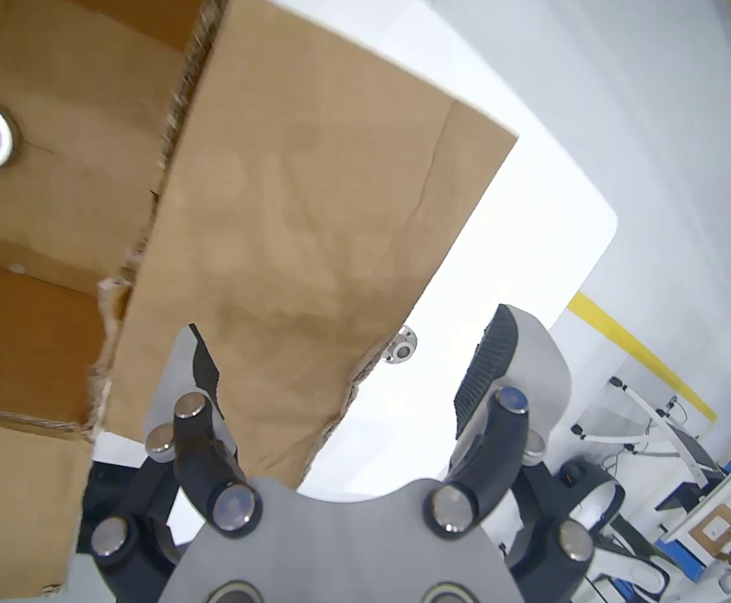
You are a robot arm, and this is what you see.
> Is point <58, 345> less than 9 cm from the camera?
nope
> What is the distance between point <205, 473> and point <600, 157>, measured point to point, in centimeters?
approx. 158.4 cm
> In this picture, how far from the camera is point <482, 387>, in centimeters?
approx. 8.9 cm
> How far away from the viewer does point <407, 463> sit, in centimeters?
approx. 50.7 cm
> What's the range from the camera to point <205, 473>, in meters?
approx. 0.065 m
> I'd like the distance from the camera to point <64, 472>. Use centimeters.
approx. 15.0 cm
